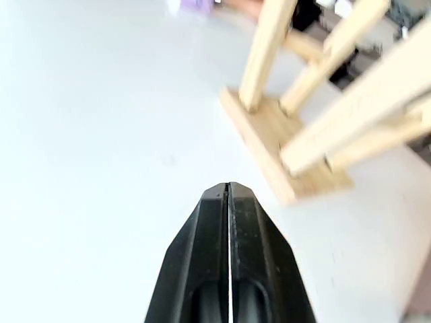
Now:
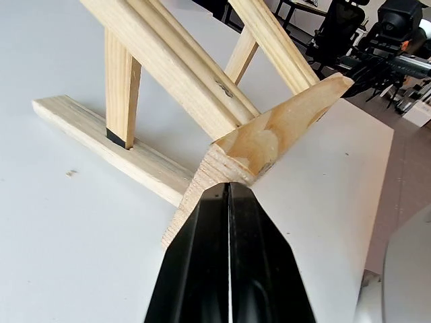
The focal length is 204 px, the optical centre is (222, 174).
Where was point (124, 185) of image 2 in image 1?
hidden
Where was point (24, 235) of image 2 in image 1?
[142, 219]
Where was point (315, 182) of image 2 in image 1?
[379, 241]
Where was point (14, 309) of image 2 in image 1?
[128, 281]
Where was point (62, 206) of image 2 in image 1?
[170, 202]
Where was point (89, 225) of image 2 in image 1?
hidden
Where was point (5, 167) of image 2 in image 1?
[133, 159]
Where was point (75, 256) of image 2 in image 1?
hidden
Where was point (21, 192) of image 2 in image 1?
[143, 182]
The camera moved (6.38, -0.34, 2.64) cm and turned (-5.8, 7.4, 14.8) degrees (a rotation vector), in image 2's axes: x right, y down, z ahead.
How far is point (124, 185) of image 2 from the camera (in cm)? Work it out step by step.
In image 1: hidden, so can't triangulate
Depth ≈ 20.5 cm
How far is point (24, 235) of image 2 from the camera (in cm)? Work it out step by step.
In image 1: (142, 219)
Lens distortion: small
Corrected for the turn = (142, 219) rotated by (5.8, -7.4, -14.8) degrees = (125, 223)
Parallax in x = 125 - 24 = 101 px
Pixels from centre = 125 - 222 = -97 px
Depth = (focal length · move right - pixels from centre · move ahead) / parallax = (204 · 6.38 - (-97) · 2.64) / 101 = (1301.52 - (-256.08)) / 101 = 1557.6 / 101 = 15.4 cm
